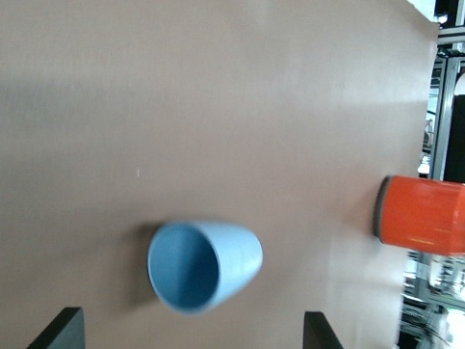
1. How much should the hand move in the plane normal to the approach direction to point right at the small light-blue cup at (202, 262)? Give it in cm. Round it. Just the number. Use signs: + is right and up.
[-1, -3]
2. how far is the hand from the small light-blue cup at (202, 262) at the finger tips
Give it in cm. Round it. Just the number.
21
